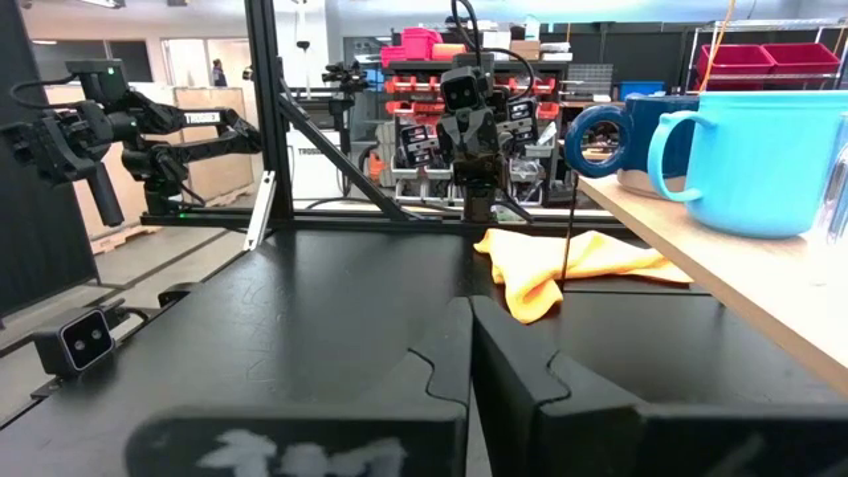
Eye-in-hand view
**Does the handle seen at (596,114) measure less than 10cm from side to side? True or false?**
true

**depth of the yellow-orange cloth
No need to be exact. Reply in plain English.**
From the lens, the yellow-orange cloth is about 58cm away.

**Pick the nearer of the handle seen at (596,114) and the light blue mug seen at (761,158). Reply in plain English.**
For the handle seen at (596,114) versus the light blue mug seen at (761,158), closer to the camera is the light blue mug.

